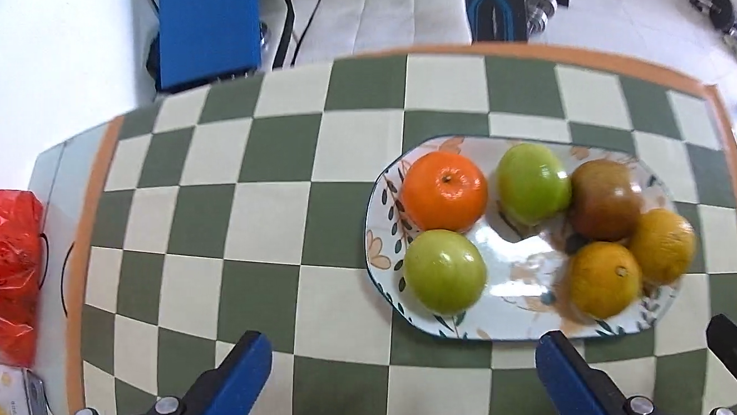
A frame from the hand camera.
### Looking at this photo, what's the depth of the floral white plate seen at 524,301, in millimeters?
I'd say 248 mm.

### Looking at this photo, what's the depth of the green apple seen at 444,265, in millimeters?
I'd say 206 mm.

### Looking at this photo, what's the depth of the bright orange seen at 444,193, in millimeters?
I'd say 224 mm.

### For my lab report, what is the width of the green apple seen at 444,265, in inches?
Around 2.2 in across.

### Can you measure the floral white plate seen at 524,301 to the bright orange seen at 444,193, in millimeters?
Around 106 mm.

